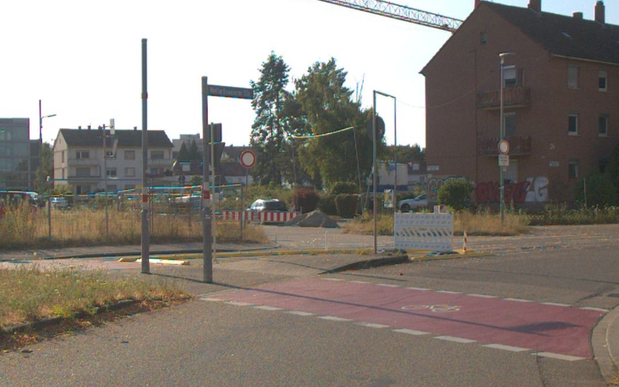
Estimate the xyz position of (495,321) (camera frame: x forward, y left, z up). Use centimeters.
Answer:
(1230, -225, -148)

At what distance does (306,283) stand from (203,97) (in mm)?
3833

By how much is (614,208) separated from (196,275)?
118 ft

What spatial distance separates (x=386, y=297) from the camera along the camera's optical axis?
589 inches

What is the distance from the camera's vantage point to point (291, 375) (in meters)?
8.47

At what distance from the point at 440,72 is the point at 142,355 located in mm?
58810

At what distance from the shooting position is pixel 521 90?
61.2 m

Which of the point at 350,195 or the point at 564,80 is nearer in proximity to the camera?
the point at 564,80

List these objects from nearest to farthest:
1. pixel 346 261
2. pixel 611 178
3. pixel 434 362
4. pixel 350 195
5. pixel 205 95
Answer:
pixel 434 362 → pixel 205 95 → pixel 346 261 → pixel 611 178 → pixel 350 195

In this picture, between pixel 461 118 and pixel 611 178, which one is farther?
pixel 461 118

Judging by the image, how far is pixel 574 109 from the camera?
63051 millimetres

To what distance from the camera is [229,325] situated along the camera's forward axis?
1160 centimetres

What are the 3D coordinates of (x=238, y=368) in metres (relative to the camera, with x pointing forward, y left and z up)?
(8.78, 0.63, -1.48)

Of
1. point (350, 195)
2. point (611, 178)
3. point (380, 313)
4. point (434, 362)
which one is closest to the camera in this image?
point (434, 362)

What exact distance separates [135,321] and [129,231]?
19.5 meters

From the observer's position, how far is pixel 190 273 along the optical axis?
62.2 ft

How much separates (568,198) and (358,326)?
5277 cm

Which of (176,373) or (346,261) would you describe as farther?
(346,261)

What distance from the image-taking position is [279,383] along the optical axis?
811 cm

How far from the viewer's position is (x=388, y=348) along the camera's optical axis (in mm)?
10070

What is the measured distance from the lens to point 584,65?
6312 cm

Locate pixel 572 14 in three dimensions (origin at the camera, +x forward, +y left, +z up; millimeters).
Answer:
(71011, -18238, 11857)

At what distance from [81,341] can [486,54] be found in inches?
2217
